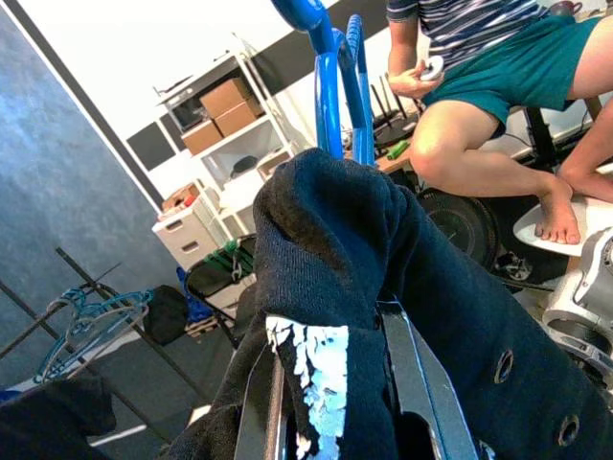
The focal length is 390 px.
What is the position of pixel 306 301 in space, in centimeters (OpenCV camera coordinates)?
(0.0, 1.3, 6.8)

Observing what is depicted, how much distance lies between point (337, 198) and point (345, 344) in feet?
0.101

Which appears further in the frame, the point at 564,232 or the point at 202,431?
the point at 564,232

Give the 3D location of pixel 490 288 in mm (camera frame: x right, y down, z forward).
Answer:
(58, 19, 123)

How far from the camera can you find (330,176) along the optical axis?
0.269 ft

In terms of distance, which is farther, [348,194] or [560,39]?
[560,39]

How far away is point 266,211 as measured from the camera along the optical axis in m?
0.084

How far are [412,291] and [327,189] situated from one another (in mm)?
46

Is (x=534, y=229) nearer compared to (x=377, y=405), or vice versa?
(x=377, y=405)

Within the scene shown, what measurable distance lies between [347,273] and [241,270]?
1.337 meters

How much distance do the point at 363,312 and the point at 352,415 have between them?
0.018 metres

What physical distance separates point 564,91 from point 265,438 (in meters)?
1.217

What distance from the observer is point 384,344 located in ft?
0.240

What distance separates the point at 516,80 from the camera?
3.301ft

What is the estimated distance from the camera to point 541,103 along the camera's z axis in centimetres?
104.5

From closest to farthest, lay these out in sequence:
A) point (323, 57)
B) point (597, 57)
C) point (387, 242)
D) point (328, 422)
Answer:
point (328, 422)
point (387, 242)
point (323, 57)
point (597, 57)

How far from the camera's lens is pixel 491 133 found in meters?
0.980

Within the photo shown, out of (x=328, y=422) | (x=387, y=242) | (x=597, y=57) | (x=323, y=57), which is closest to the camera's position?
(x=328, y=422)

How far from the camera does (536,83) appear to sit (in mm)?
1007

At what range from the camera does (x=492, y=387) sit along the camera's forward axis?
119 mm

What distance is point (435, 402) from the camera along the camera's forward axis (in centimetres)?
6.6

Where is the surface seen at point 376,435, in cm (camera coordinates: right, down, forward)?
(1.1, 3.4, 6.3)
